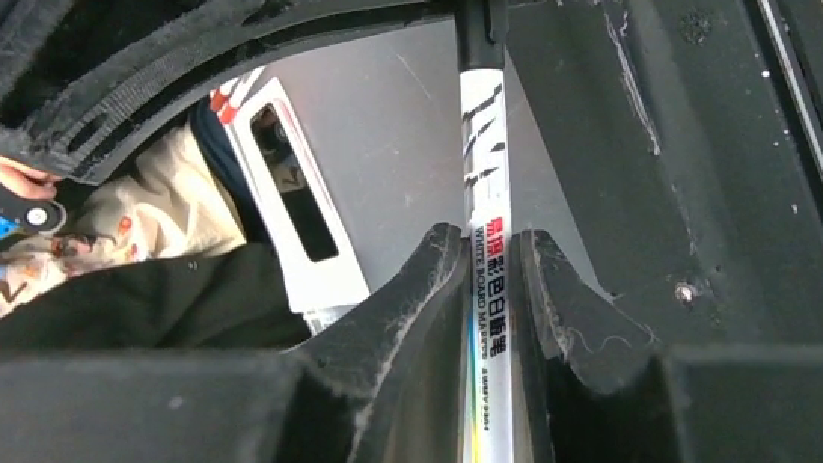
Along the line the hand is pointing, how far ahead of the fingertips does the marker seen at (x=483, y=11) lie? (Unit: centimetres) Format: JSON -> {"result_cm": 3.3}
